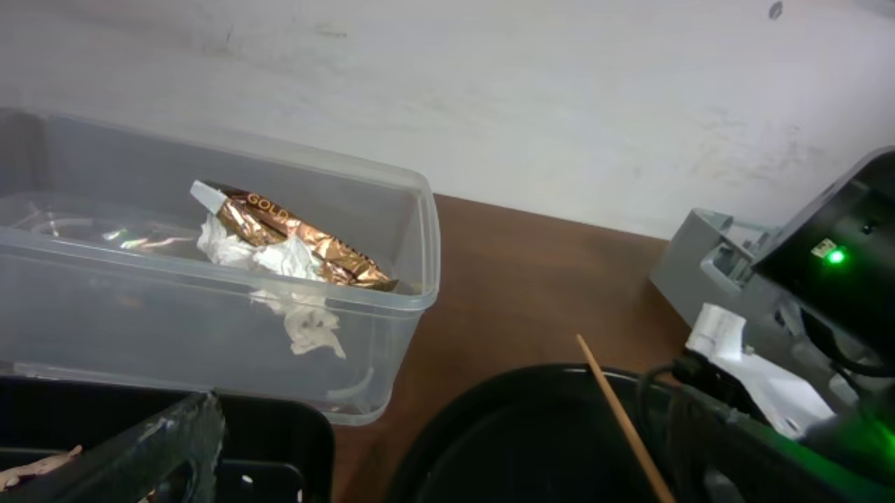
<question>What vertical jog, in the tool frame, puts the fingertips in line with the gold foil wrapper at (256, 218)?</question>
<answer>down: 5.8 cm</answer>
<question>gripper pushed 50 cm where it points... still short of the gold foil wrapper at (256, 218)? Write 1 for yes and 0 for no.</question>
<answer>0</answer>
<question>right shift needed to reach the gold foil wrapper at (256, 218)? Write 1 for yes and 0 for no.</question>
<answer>0</answer>
